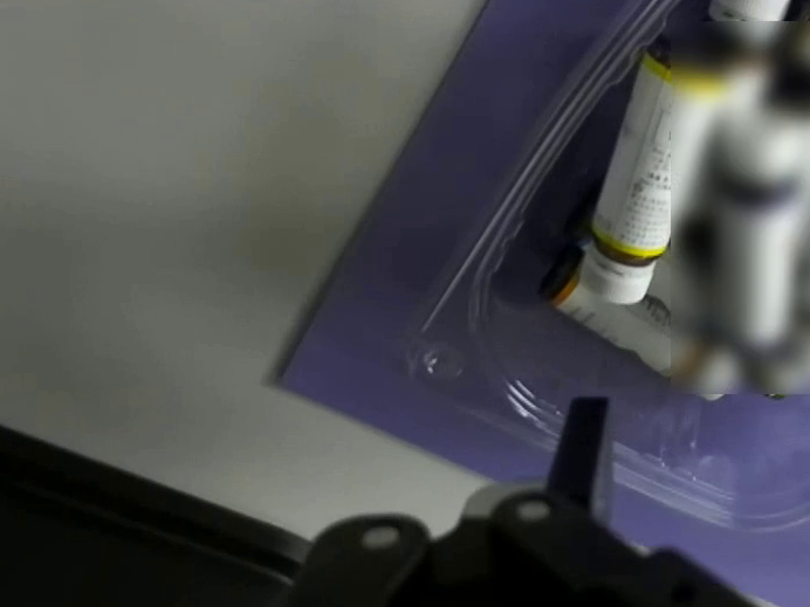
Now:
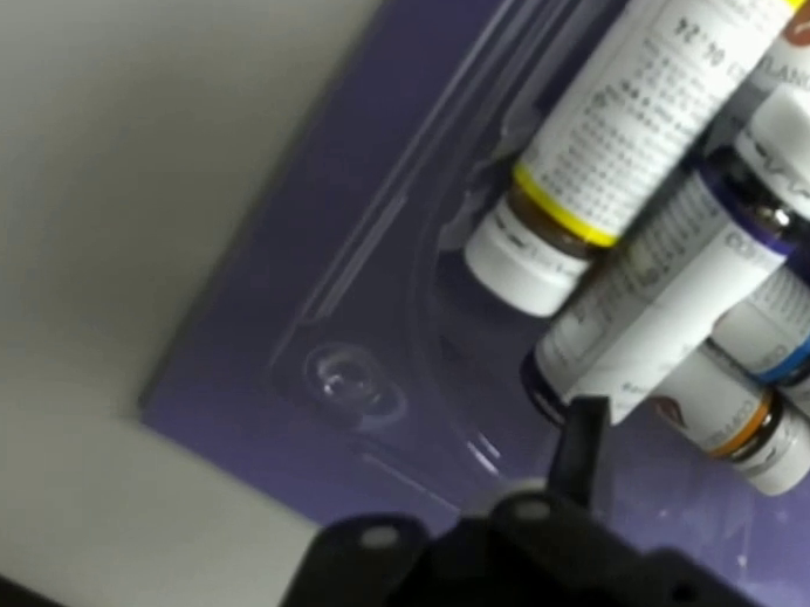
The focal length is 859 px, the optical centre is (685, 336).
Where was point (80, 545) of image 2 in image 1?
[241, 469]
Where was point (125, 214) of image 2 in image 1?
[262, 252]
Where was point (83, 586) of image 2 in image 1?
[245, 496]
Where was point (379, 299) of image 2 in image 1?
[438, 293]
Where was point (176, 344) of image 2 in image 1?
[301, 332]
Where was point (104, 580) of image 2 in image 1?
[260, 491]
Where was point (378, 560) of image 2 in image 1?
on the gripper
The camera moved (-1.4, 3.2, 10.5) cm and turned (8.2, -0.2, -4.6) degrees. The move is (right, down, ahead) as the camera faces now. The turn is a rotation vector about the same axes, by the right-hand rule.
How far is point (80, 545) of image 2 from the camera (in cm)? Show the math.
Same point in image 1: (241, 469)
Lens distortion: small
Without the rotation = (241, 469) rotated by (-8.2, 0.2, 4.6) degrees = (217, 561)
Parallax in x = 217 - 80 = 137 px
Pixels from centre = 217 - 685 = -468 px
Depth = (focal length * move right - pixels from centre * move ahead) / parallax = (859 * (-1.4) - (-468) * 10.5) / 137 = (-1202.6 - (-4914)) / 137 = 3711.4 / 137 = 27.1 cm
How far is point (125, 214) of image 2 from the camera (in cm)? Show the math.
Same point in image 1: (262, 252)
Lens distortion: small
Without the rotation = (262, 252) rotated by (-8.2, 0.2, 4.6) degrees = (272, 342)
Parallax in x = 272 - 125 = 147 px
Pixels from centre = 272 - 685 = -413 px
Depth = (focal length * move right - pixels from centre * move ahead) / parallax = (859 * (-1.4) - (-413) * 10.5) / 147 = (-1202.6 - (-4336.5)) / 147 = 3133.9 / 147 = 21.3 cm
